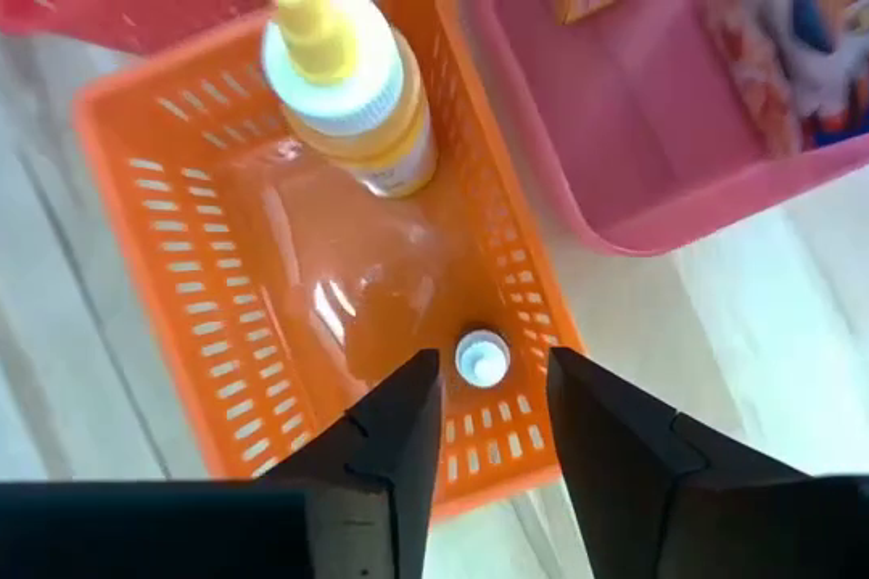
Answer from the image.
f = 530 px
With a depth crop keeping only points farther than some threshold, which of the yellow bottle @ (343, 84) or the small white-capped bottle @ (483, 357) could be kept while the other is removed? the small white-capped bottle
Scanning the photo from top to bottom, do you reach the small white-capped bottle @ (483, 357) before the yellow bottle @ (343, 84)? no
